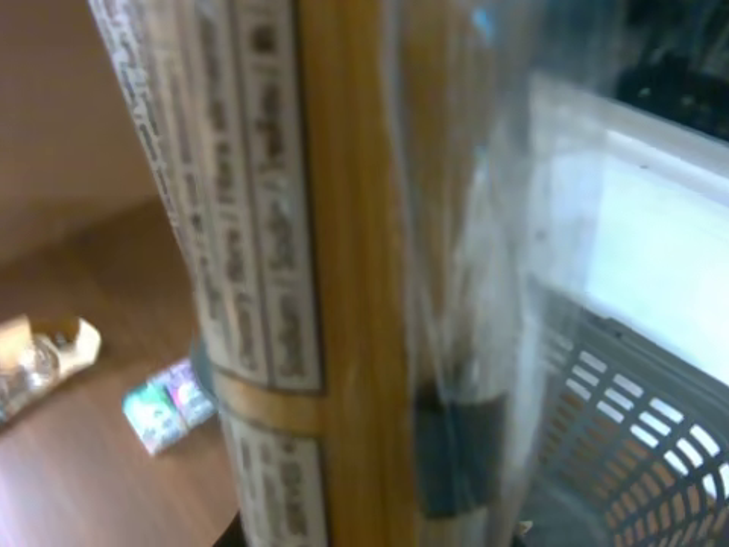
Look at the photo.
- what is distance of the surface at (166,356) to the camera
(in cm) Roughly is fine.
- 76cm.
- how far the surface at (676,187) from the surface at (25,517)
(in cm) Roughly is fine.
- 81cm.
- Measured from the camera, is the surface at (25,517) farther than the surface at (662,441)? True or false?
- True.
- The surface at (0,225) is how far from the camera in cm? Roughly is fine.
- 87cm.
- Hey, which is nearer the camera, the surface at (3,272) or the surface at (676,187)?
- The surface at (676,187).
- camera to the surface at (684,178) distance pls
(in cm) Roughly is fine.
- 44cm.
